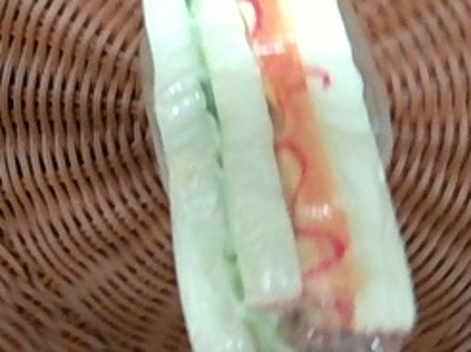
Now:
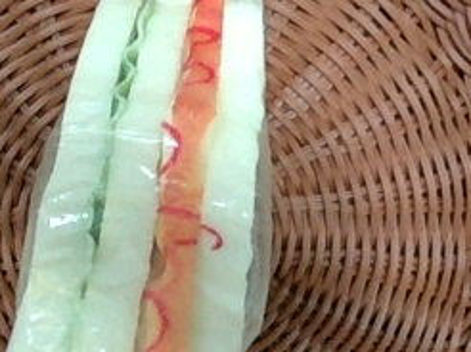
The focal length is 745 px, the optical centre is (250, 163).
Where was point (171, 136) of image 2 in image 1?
[248, 4]
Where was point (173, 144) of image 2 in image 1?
[253, 10]
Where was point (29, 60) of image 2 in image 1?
[96, 2]
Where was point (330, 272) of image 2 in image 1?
[442, 101]
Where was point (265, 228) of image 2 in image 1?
[365, 57]
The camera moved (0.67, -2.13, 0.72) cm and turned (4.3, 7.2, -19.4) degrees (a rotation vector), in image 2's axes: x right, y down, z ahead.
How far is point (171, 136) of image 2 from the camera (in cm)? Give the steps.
Same point in image 1: (248, 4)
Lens distortion: small
Corrected for the turn = (248, 4) rotated by (-4.3, -7.2, 19.4) degrees = (200, 53)
Parallax in y = 53 - 136 = -83 px
Pixels from centre = 53 - 163 = -110 px
Depth = (focal length × move down - pixels from centre × move ahead) / parallax = (745 × (-2.13) - (-110) × 0.72) / (-83) = (-1586.85 - (-79.2)) / (-83) = -1507.65 / (-83) = 18.2 cm
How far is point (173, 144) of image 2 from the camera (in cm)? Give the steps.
Same point in image 1: (253, 10)
Lens distortion: small
Corrected for the turn = (253, 10) rotated by (-4.3, -7.2, 19.4) degrees = (202, 60)
Parallax in y = 60 - 144 = -84 px
Pixels from centre = 60 - 163 = -103 px
Depth = (focal length × move down - pixels from centre × move ahead) / parallax = (745 × (-2.13) - (-103) × 0.72) / (-84) = (-1586.85 - (-74.16)) / (-84) = -1512.69 / (-84) = 18.0 cm
